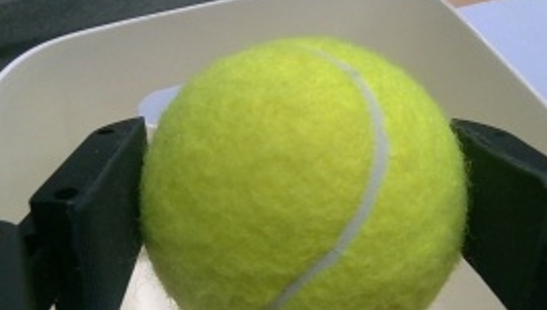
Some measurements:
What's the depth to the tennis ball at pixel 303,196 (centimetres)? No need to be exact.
~8 centimetres
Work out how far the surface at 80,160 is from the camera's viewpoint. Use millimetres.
~87 millimetres
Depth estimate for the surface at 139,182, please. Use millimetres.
~99 millimetres
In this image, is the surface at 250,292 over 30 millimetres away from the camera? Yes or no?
yes
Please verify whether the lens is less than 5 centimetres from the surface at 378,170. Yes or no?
no
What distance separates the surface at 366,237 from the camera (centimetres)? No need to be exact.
~8 centimetres
